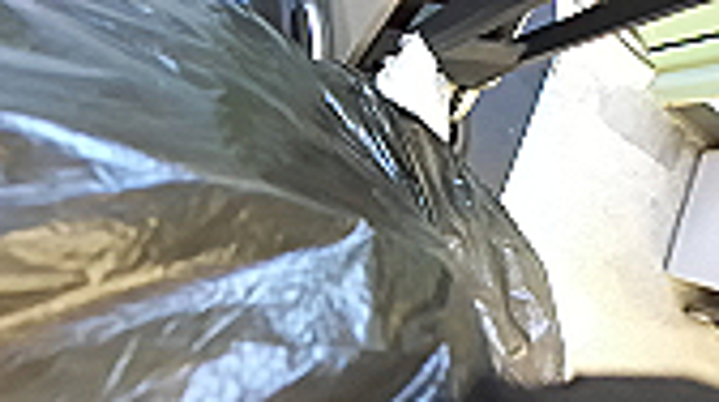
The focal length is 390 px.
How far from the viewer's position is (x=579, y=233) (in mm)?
1122

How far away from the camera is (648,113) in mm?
1192

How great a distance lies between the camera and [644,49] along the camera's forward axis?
1100mm

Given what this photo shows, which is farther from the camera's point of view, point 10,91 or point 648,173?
point 648,173

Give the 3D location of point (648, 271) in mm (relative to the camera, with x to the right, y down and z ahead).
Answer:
(956, 234, 1283)

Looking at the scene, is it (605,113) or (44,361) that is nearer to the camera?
(44,361)

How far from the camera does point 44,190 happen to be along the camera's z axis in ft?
0.285

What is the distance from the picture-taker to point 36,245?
82 mm

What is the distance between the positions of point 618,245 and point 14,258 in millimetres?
1428

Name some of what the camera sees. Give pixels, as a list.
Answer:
- trash bag (246, 245)

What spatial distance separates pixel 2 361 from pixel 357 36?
0.289 m

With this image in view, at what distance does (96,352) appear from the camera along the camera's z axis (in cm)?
8.2

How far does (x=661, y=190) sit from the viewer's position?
4.154 ft

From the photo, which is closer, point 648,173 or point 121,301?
point 121,301

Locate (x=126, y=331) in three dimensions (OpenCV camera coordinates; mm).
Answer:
(-51, 29, 85)

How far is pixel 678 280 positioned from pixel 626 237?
14.14 inches

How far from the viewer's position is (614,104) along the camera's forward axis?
1118mm

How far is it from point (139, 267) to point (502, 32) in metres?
0.278
